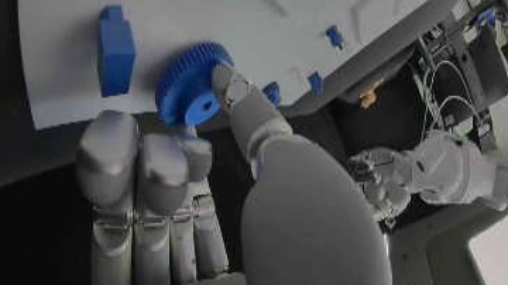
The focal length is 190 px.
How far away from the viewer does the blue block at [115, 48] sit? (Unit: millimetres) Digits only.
55
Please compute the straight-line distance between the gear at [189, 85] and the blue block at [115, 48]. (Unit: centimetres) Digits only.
7.4
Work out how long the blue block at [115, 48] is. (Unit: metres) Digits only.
0.031
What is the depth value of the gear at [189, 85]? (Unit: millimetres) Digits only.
127
